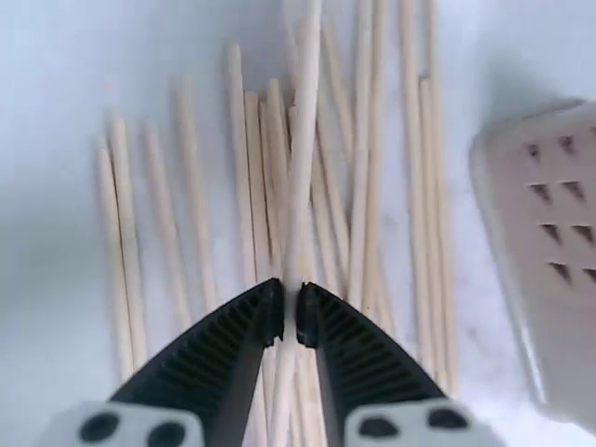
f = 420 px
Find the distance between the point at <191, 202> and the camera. The z-distance from the camera to the point at <191, 202> is 16.1 cm.
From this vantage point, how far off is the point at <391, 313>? The camera sees the point at <391, 313> at a depth of 18.4 cm.
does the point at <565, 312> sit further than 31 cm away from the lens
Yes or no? No
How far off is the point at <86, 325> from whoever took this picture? In this image, the depth of the point at <86, 325> is roughly 16.1 cm.
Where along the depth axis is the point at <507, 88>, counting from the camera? The range from the camera to the point at <507, 88> is 18.5 cm.
